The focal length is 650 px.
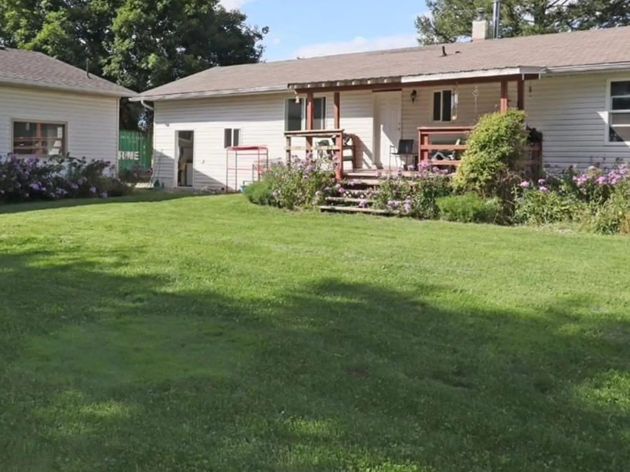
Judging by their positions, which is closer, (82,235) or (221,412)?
(221,412)

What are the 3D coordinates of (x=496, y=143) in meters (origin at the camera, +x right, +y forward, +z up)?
(3.41, 13.14, 1.82)

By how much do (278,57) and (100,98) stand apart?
1308 cm

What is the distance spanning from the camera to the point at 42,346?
415 centimetres

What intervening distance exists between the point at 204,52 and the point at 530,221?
23.4 metres

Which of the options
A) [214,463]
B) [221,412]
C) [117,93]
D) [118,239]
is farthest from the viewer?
[117,93]

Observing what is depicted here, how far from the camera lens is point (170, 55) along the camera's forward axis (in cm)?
3054

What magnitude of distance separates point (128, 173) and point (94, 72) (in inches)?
441

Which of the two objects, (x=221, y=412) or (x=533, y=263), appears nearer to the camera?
(x=221, y=412)

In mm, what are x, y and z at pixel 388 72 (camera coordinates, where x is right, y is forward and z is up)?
(1896, 17721, 4428)

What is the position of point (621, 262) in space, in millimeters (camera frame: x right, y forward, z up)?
(3418, 8110, -267)

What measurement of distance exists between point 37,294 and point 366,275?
322 cm

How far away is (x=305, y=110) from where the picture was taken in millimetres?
18431

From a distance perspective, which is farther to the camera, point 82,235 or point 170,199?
point 170,199

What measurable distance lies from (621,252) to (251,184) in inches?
349

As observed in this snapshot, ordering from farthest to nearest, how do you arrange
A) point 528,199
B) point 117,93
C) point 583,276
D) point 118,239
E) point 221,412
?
1. point 117,93
2. point 528,199
3. point 118,239
4. point 583,276
5. point 221,412

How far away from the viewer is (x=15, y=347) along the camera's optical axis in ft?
13.4

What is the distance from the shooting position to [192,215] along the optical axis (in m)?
12.2

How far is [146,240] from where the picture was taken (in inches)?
340

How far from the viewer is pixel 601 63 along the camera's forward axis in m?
15.1

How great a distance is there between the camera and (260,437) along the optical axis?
306cm

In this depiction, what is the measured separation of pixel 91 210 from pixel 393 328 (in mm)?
9644

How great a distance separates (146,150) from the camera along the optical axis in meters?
24.8
